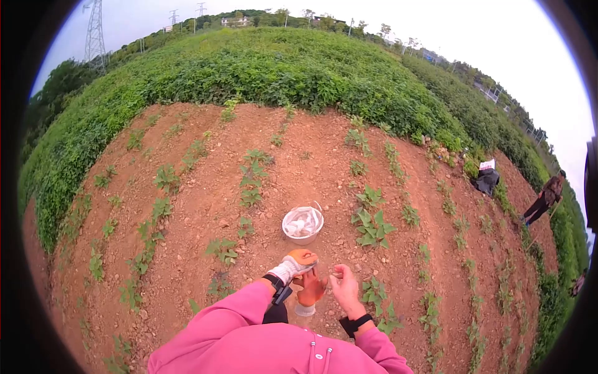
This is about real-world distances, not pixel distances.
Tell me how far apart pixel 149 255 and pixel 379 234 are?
5.754 ft

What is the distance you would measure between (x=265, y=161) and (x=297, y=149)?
0.428m

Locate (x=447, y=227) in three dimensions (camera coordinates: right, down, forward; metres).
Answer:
(1.621, 0.494, 1.761)

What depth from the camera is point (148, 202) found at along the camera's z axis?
4.298ft

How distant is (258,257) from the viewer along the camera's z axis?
1212 mm

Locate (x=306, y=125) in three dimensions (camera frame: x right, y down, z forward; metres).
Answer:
(-0.034, -0.811, 2.523)

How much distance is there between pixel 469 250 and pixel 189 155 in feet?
10.610

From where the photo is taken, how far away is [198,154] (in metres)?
1.722

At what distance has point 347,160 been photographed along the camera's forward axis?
2.050m

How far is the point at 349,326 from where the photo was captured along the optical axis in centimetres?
39.1

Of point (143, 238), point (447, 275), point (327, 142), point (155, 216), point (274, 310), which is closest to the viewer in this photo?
point (274, 310)

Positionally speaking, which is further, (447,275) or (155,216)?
(447,275)

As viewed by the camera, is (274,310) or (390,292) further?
(390,292)

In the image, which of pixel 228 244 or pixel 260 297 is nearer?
pixel 260 297

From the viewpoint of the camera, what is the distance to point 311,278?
0.559 m

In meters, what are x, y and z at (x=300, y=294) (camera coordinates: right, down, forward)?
(-0.026, 0.349, 0.543)

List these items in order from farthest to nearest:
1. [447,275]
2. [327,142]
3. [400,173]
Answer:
[327,142] > [400,173] > [447,275]

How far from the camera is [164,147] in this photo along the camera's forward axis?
69.40 inches

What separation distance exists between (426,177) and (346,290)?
2.304 metres

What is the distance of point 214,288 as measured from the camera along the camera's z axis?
101.0 centimetres

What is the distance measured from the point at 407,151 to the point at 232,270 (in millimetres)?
2881

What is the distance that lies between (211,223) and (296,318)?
3.215 ft

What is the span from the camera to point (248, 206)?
144.4 cm
